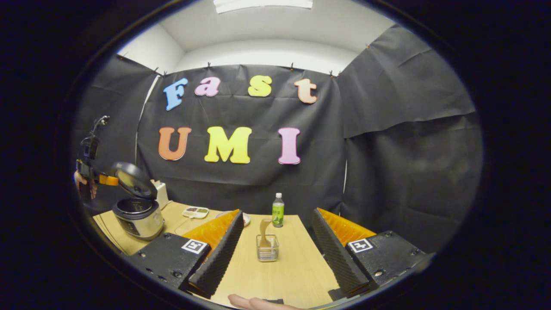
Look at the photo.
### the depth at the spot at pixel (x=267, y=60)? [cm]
103.8 cm

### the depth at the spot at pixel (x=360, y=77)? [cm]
72.5 cm

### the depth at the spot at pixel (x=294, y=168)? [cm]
102.1 cm

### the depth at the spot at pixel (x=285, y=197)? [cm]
100.1 cm

